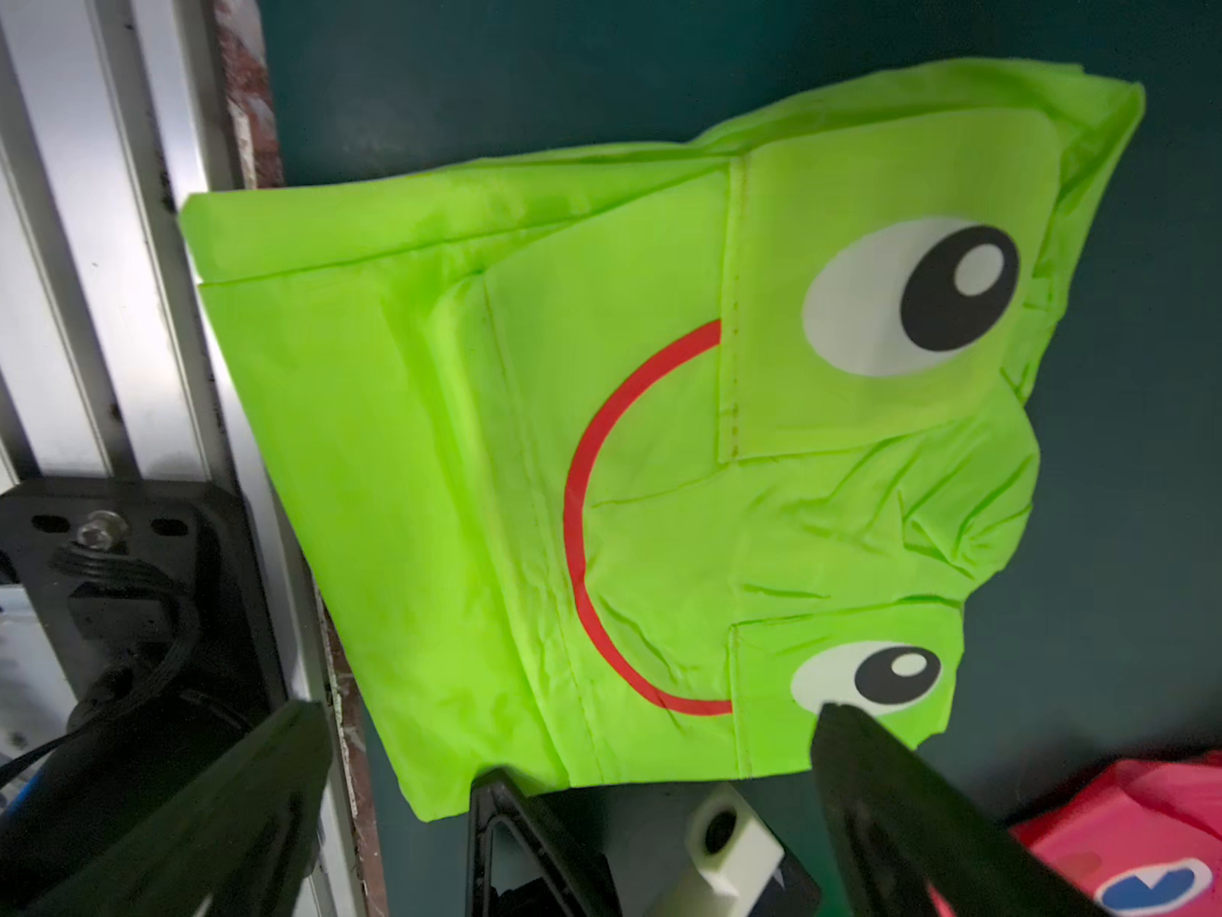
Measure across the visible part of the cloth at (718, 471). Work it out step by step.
True size: about 21.5 cm
Edge pixels: (659, 143), (773, 772)
Apparent size = sqrt((773 - 659)^2 + (772 - 143)^2) = 639 px
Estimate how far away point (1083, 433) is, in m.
0.171
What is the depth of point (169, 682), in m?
0.178
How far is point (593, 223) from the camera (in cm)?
12.4
